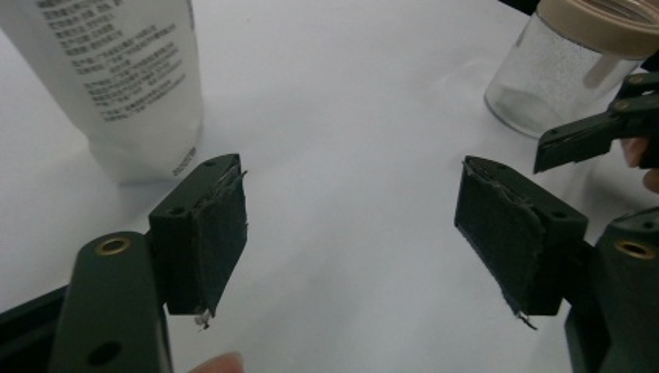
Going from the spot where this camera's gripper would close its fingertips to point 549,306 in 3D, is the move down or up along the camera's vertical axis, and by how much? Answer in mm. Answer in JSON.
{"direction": "down", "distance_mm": 26}

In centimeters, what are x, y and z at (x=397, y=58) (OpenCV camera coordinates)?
(6.4, -12.2, 31.9)

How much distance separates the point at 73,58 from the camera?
4.53 inches

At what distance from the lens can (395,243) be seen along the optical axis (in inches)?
7.34

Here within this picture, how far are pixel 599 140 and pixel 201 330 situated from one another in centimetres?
22.6

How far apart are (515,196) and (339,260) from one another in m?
0.106

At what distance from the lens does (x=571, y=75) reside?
23.2 cm

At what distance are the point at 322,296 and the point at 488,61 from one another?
31.1cm

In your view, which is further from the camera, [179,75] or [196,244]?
[179,75]

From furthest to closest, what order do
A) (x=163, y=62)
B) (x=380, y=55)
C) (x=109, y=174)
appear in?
(x=380, y=55) → (x=109, y=174) → (x=163, y=62)

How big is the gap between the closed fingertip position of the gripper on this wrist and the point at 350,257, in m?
0.073

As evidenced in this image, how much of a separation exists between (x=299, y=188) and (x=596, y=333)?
15.4cm

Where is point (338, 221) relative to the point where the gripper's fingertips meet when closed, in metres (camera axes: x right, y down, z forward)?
(-0.005, 0.018, 0.077)

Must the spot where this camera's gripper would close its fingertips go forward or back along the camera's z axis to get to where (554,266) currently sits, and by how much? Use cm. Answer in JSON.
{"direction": "back", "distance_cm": 3.8}

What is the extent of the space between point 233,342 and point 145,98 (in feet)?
0.361

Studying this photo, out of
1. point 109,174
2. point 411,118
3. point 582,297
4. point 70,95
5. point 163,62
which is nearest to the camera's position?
point 582,297

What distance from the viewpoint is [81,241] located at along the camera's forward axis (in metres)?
0.157

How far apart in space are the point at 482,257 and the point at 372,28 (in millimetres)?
315

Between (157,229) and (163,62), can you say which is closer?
(157,229)

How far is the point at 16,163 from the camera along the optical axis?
0.580ft

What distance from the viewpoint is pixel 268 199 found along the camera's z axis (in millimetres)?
190

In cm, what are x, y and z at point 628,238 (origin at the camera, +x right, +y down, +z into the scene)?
(6.2, 1.1, 7.0)

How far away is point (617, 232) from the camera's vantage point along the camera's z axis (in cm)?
7.2

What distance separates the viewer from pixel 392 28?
1.176 feet

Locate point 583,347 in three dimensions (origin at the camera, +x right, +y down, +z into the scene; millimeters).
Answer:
(48, 30, 63)

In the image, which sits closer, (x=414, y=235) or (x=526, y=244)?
(x=526, y=244)

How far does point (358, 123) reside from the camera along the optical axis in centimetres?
24.7
